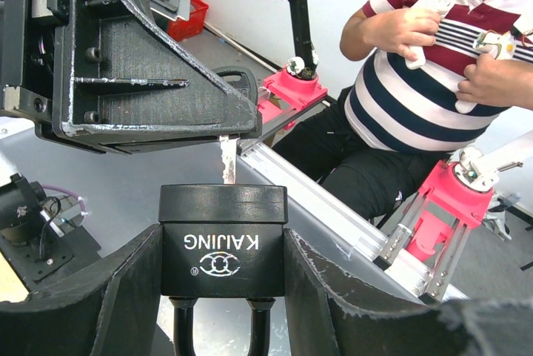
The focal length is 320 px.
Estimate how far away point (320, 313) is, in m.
0.076
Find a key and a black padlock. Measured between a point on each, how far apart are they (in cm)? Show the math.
Key: at (228, 144), depth ≈ 15.1 cm
Black padlock: at (223, 220), depth ≈ 13.1 cm
Gap in the image plane ≈ 3.4 cm
Depth gap = 15.1 - 13.1 = 2.0 cm
Straight-line distance = sqrt(gap in the image plane^2 + depth gap^2) = sqrt(3.4^2 + 2.0^2) = 3.9 cm
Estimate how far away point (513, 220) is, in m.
2.197
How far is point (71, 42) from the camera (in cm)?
13.4
